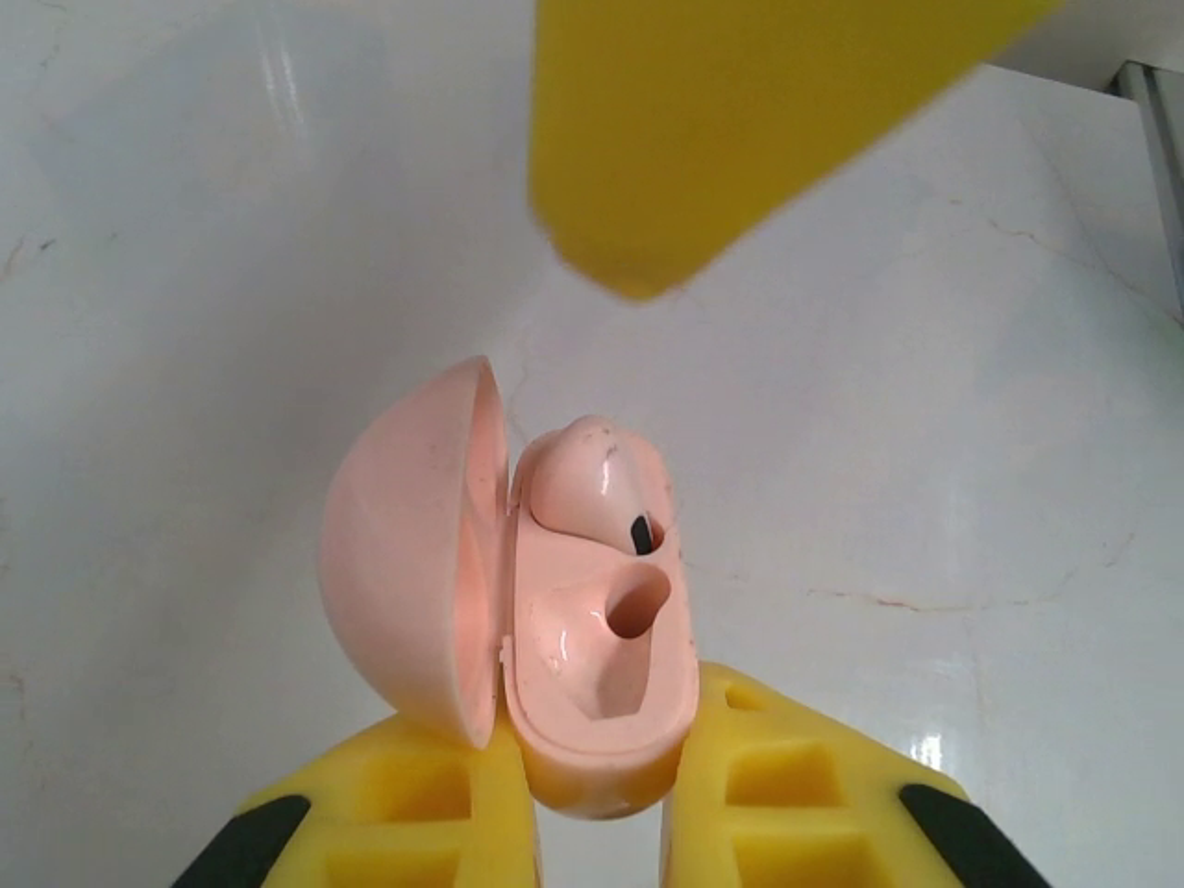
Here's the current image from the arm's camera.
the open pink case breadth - 1.6 inches
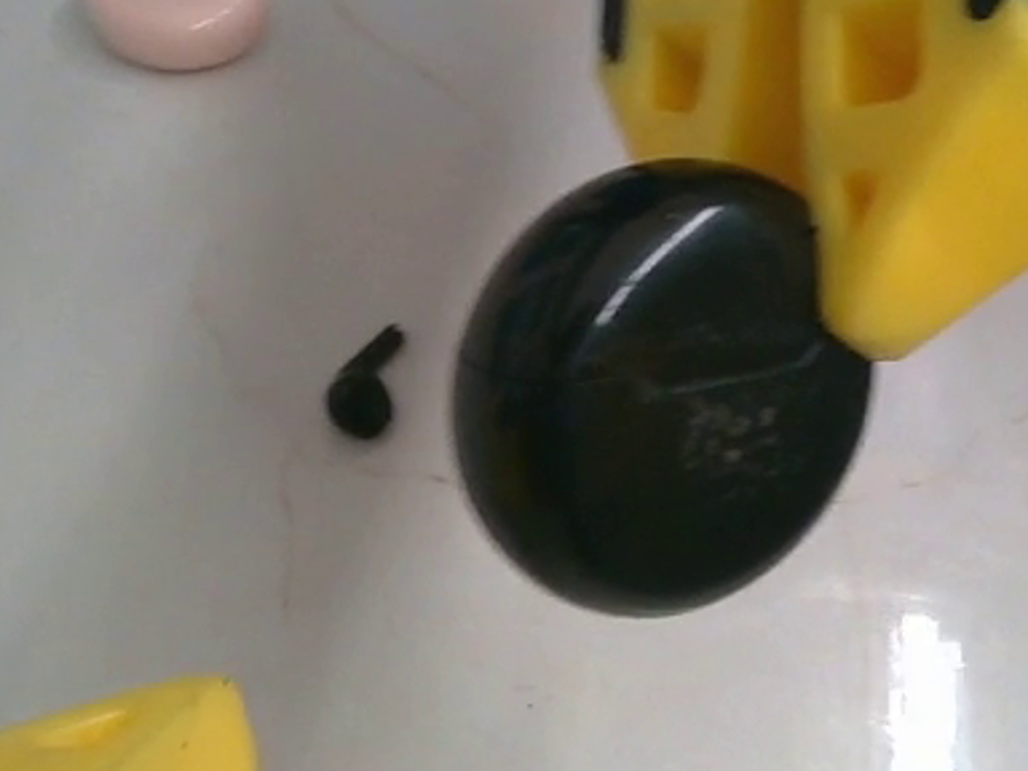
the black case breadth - 1.5 inches
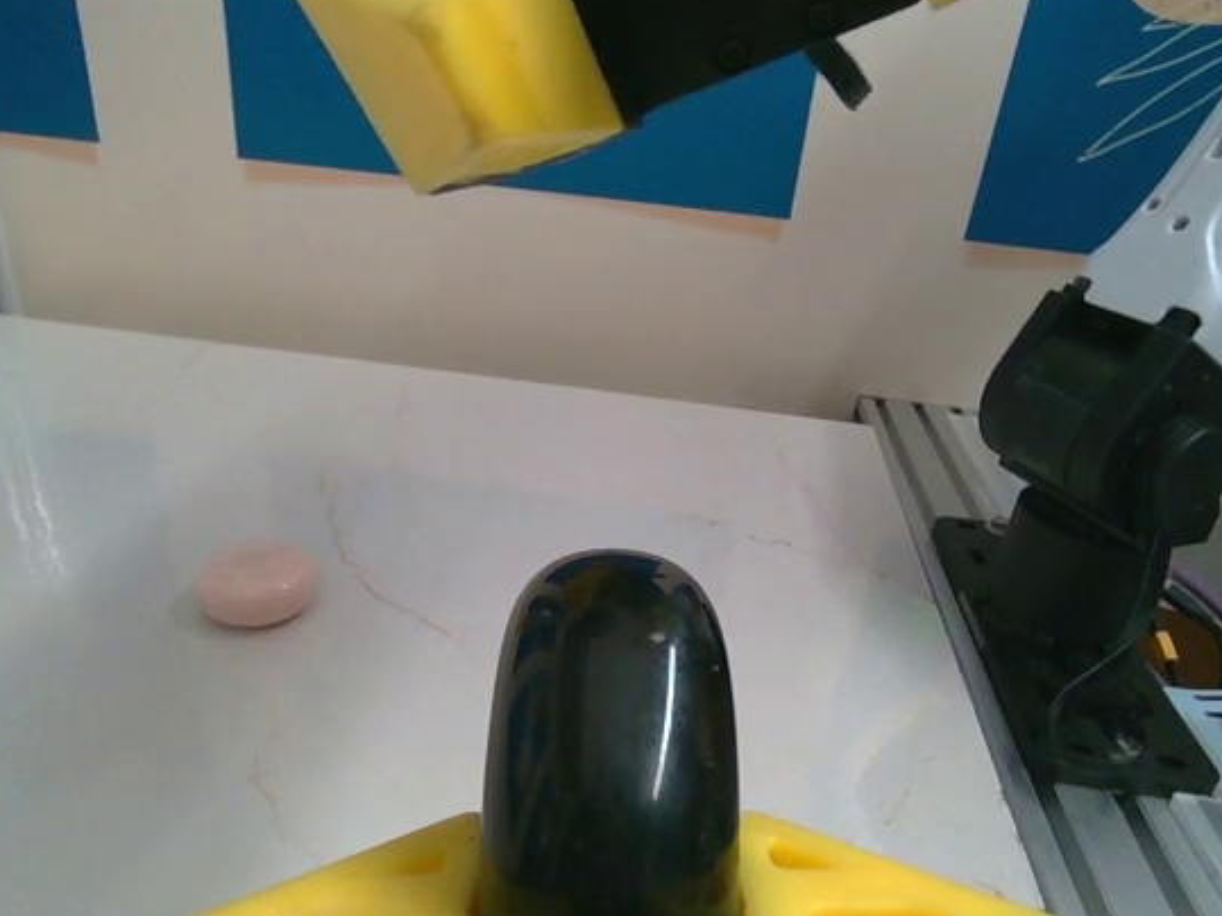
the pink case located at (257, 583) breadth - 1.9 inches
